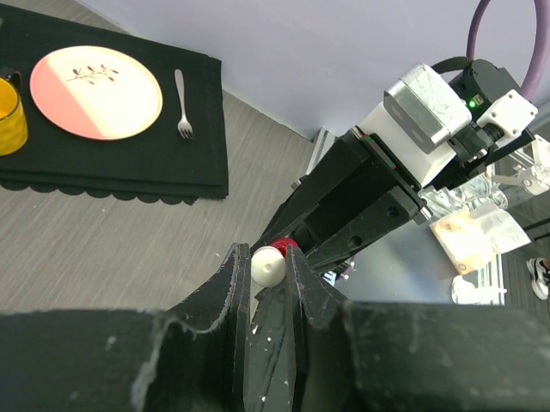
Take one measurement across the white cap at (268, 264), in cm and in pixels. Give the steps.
Physical size ≈ 1.9 cm
Endpoints: (268, 245), (268, 287)
Apparent size = 287 − 245 = 42 px
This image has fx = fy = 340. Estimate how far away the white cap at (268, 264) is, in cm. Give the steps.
Distance = focal length × physical size / apparent size = 340 × 1.9 / 42 = 15.4 cm
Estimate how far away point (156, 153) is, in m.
0.60
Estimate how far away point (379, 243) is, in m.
0.74
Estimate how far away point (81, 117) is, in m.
0.56
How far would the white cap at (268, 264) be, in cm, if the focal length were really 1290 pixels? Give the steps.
Distance = focal length × physical size / apparent size = 1290 × 1.9 / 42 = 58.4 cm
